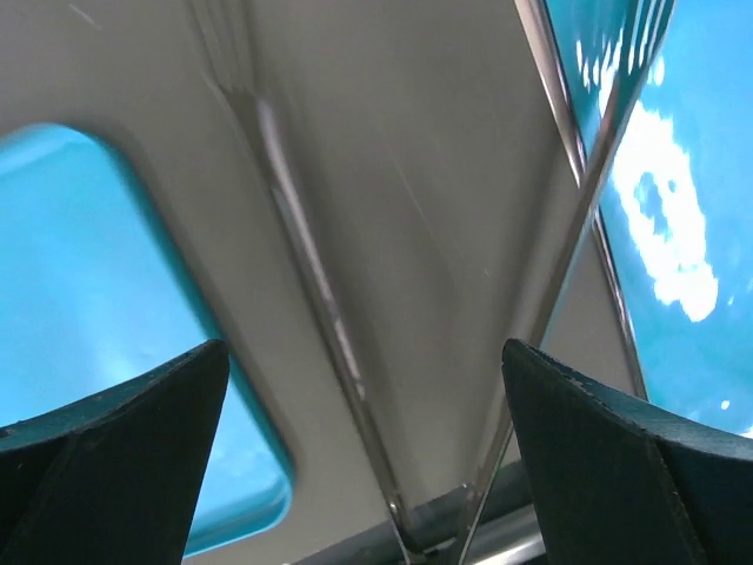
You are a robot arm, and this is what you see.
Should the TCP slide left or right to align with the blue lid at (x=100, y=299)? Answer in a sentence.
To reach the blue lid at (x=100, y=299), the hand has to go left.
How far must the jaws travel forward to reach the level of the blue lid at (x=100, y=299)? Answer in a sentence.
The fingertips would draw even with the blue lid at (x=100, y=299) after a forward move of 0.037 meters.
